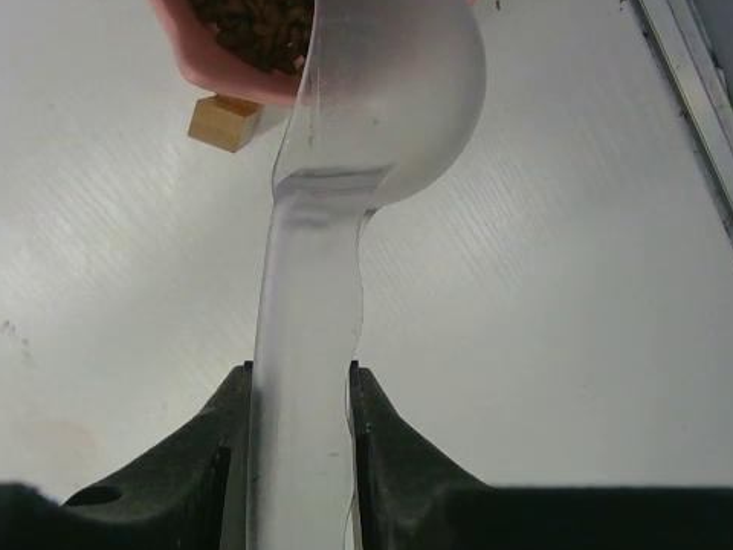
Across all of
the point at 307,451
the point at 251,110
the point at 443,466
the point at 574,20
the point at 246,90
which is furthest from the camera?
the point at 574,20

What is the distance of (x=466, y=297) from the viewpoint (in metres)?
0.311

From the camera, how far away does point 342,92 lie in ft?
0.469

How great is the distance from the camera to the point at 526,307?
314 millimetres

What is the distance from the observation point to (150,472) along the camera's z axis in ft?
0.268

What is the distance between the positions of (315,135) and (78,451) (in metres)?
0.286

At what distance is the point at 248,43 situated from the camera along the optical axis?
238 millimetres

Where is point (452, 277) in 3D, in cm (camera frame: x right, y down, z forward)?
(4.3, 0.1, 30.7)

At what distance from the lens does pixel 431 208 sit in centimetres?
29.5

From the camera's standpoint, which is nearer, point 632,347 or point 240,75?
point 240,75

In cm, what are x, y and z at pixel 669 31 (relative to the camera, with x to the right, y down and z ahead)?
(13.4, -10.8, 27.7)

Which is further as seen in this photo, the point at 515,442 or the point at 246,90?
the point at 515,442

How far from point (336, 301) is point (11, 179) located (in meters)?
0.228

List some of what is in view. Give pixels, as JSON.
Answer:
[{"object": "clear plastic scoop", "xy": [365, 86]}]

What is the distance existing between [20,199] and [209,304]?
0.350 ft

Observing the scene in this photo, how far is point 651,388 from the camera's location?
1.087 ft

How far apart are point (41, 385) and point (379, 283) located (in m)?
0.198

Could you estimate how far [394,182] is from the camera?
15.2cm
